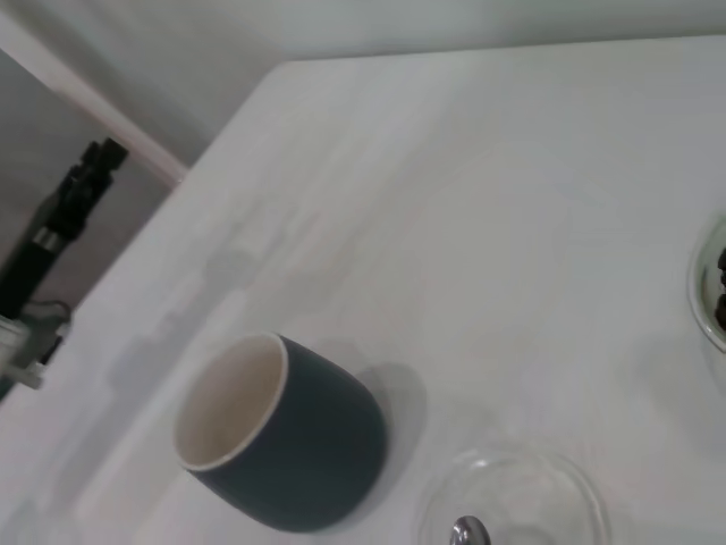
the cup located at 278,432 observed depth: 32 cm
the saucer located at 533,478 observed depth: 31 cm
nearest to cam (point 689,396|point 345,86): Point 689,396
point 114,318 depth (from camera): 69 cm
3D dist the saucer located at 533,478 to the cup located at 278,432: 12 cm
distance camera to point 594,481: 29 cm
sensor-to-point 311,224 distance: 55 cm
